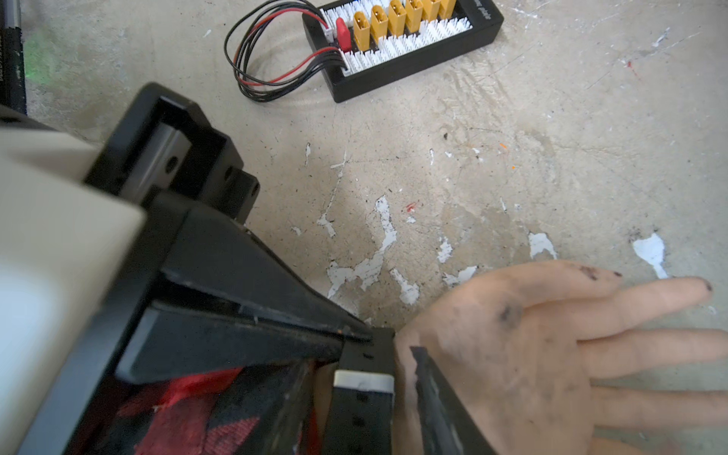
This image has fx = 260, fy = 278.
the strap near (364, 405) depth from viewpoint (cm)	8.6
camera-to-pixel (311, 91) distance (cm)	19.7
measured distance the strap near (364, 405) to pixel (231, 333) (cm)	4.9
